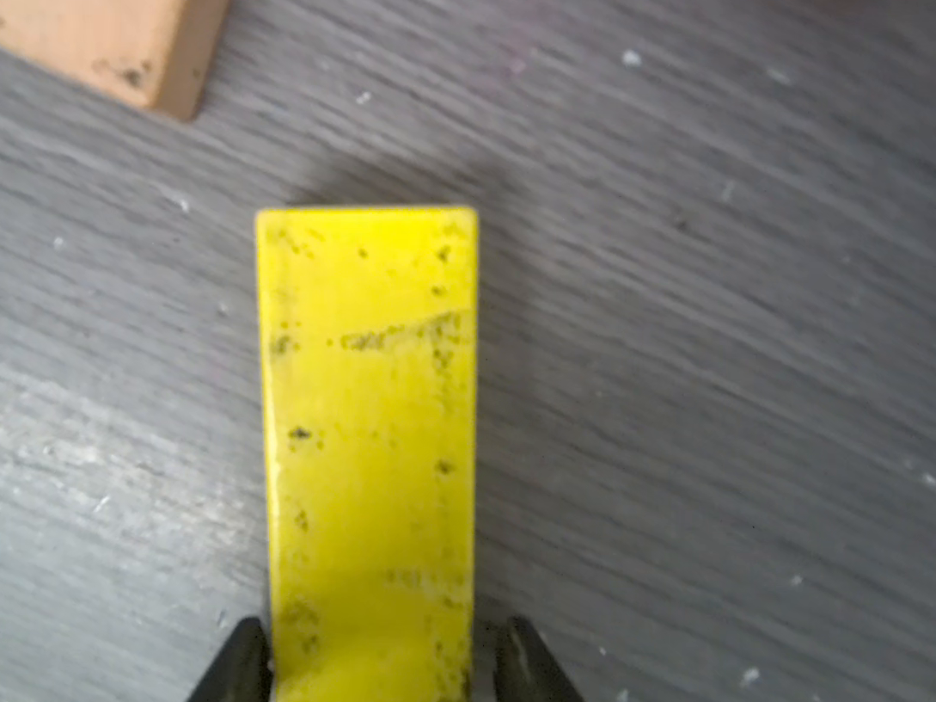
What offset, measured in the gripper's frame, separates the fingertips from the yellow block at (366, 421)? Measure in centimeters. left by 0.5, up by 4.3, back by 0.2
